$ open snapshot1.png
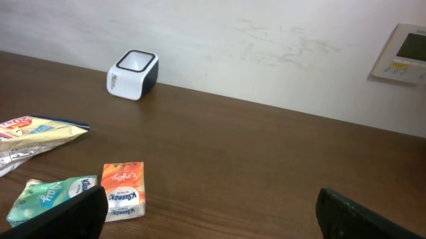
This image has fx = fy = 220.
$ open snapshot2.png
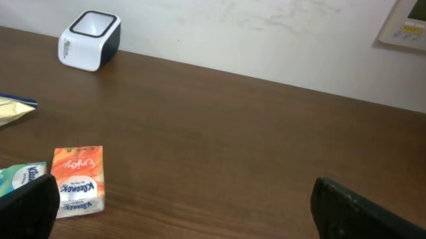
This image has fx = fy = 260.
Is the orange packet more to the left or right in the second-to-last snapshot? Left
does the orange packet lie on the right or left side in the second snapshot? Left
